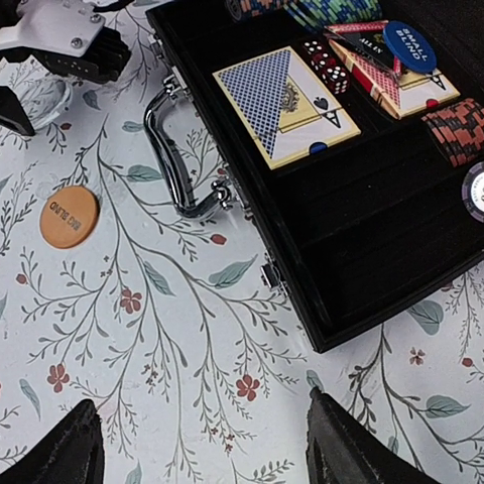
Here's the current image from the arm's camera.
After a horizontal flip of the picture, would the orange disc at (72,211) sit further to the right or left than the case handle at (170,160)?

right

Rotating the image by a full turn, which half holds the orange disc at (72,211), left or right?

left

